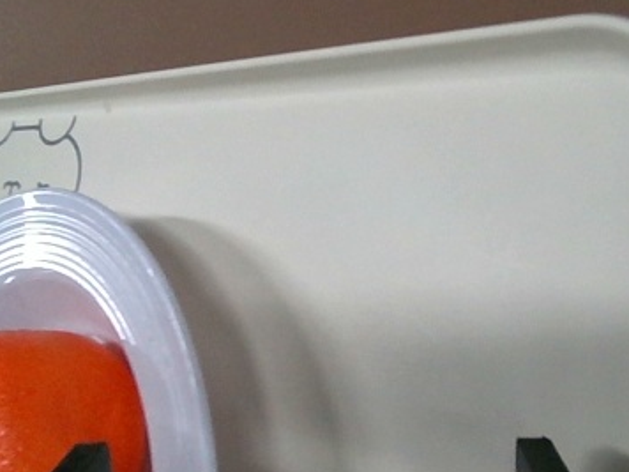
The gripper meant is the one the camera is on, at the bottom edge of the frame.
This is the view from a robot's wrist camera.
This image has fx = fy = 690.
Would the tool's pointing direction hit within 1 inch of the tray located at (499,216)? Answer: no
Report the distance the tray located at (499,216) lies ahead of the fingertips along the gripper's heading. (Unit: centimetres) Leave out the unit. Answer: 1.9
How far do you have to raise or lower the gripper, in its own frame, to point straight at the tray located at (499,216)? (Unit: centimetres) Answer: up by 5.4
